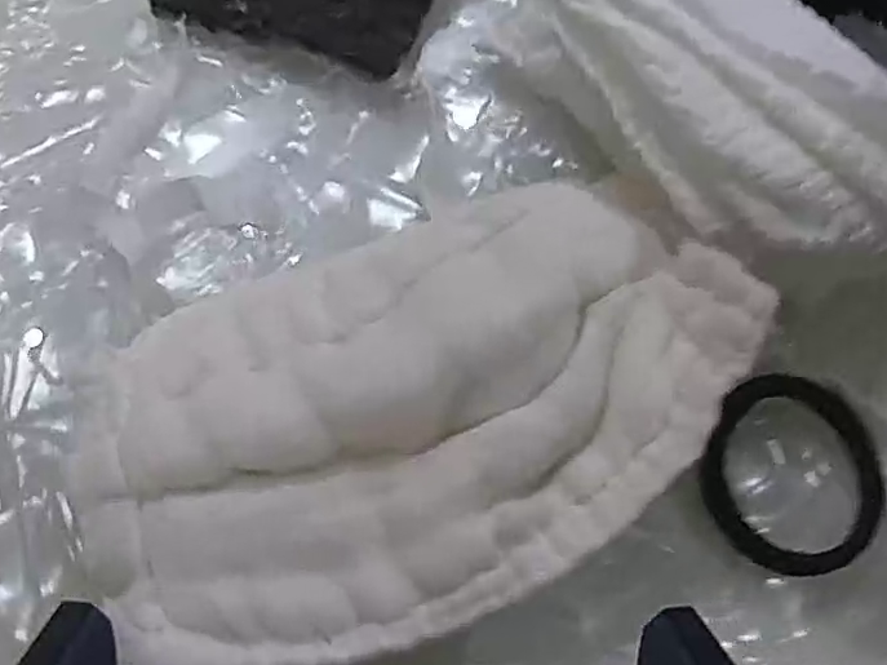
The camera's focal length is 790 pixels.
**Question:** Not the length, the width: how wide is the curved white quilted cloth near <398, 434>? Tell me briefly.
**Answer:** The true width of the curved white quilted cloth near <398, 434> is 8.2 cm.

